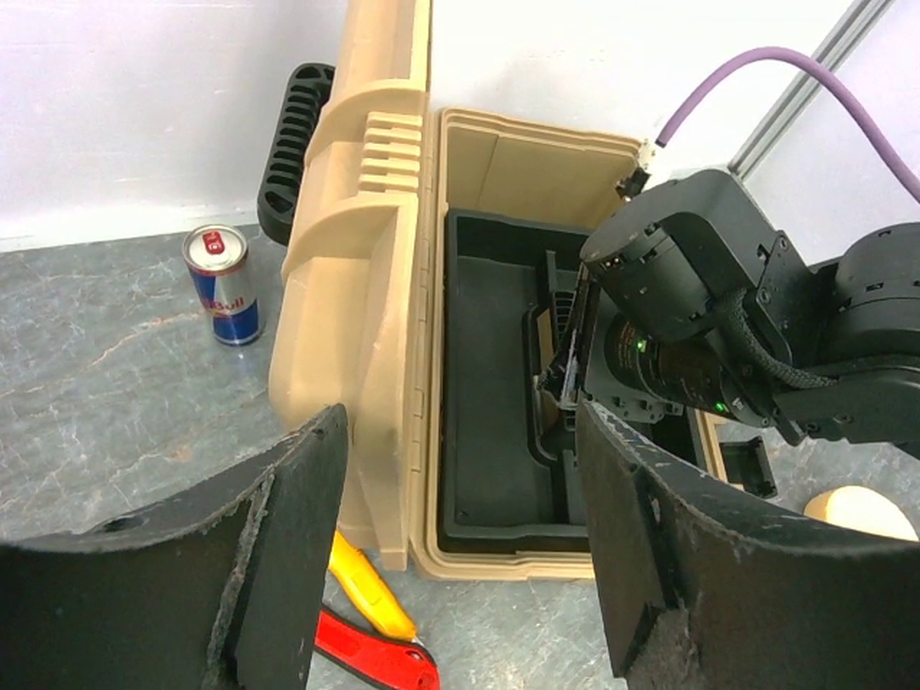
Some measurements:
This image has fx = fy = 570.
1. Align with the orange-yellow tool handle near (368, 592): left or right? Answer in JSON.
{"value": "left"}
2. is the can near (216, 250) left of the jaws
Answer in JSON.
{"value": true}
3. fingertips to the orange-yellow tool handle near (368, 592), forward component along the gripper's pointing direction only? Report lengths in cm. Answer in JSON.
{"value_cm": 6.7}
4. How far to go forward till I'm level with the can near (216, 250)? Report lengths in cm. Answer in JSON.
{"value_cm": 29.2}
